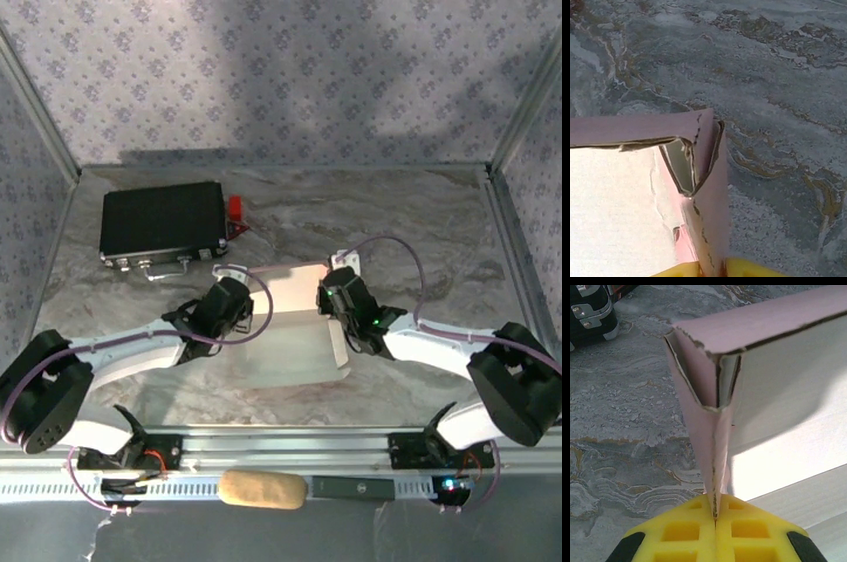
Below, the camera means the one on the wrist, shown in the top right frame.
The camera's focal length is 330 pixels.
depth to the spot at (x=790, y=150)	21.0 centimetres
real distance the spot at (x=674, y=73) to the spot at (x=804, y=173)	12.6 centimetres
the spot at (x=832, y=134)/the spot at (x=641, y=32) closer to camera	The spot at (x=832, y=134)
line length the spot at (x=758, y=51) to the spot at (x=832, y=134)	9.0 centimetres
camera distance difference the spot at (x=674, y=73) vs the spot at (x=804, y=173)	5.9 centimetres
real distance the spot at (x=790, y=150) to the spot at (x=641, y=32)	17.0 centimetres
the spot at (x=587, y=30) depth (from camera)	30.4 centimetres
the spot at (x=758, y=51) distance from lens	26.0 centimetres
